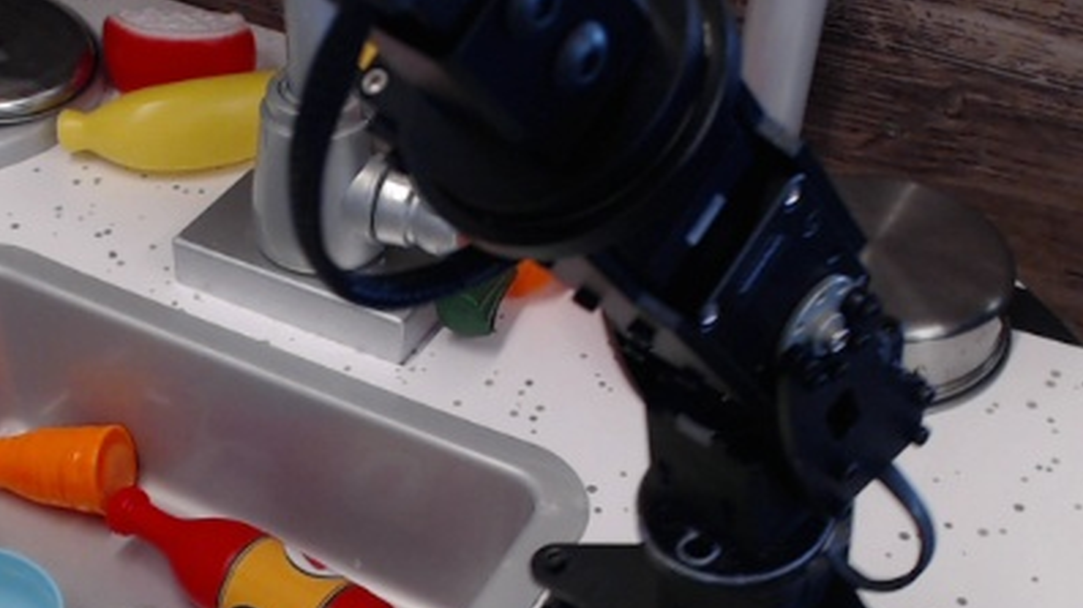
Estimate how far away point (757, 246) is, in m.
0.255
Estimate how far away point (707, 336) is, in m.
0.258
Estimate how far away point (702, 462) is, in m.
0.321
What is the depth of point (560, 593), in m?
0.395
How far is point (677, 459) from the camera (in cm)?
32.7
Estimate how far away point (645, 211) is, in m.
0.216
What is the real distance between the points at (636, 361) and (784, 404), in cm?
4.3
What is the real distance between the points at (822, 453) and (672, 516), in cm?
4.6
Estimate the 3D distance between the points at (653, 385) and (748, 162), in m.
0.077
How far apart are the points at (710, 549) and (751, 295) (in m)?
0.088
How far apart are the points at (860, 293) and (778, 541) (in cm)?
6.4
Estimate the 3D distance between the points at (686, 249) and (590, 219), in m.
0.032
